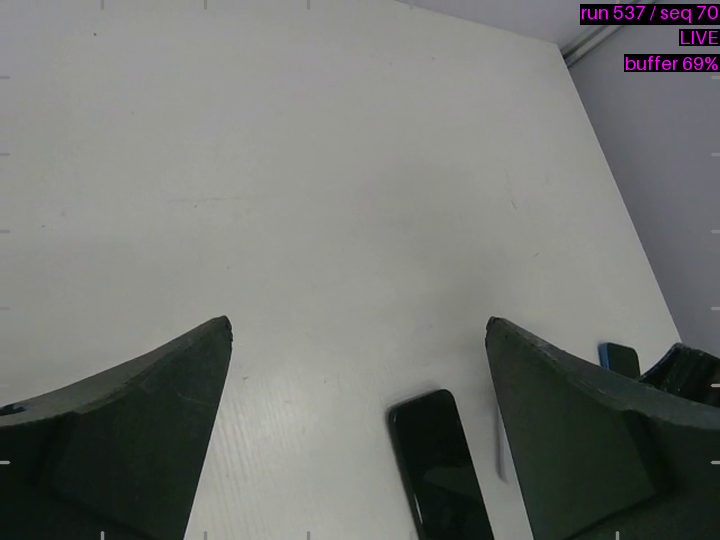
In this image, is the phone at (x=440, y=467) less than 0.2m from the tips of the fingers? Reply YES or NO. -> NO
